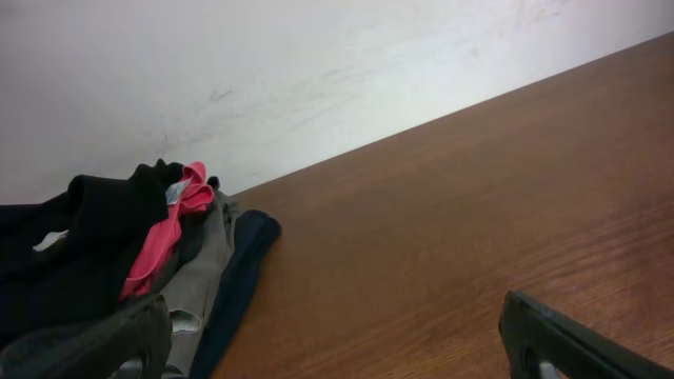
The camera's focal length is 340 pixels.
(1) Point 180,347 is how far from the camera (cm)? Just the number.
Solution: 28.6
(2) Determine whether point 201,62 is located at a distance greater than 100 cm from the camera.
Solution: No
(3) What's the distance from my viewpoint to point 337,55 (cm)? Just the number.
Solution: 56.7
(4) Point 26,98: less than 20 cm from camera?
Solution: No
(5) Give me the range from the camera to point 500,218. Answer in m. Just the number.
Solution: 0.370
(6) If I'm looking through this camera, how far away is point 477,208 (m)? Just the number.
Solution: 0.395
